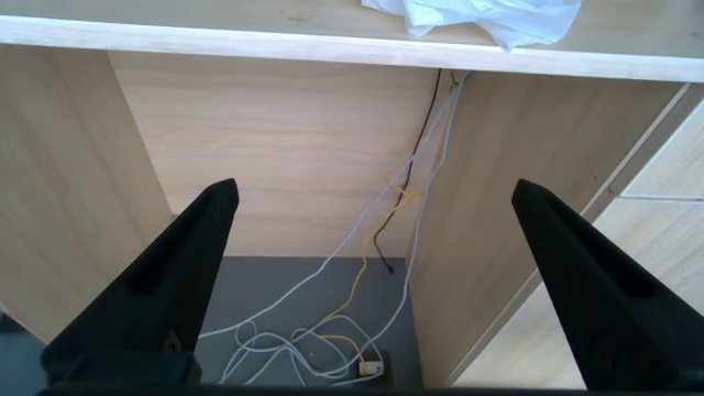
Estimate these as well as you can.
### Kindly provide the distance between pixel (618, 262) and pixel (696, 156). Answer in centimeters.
approximately 37.3 cm

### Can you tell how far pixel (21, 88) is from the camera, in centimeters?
approximately 52.3 cm

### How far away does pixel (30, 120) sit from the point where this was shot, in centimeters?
approximately 54.0 cm

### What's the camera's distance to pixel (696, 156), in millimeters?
approximately 342 mm

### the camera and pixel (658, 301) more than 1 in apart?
yes

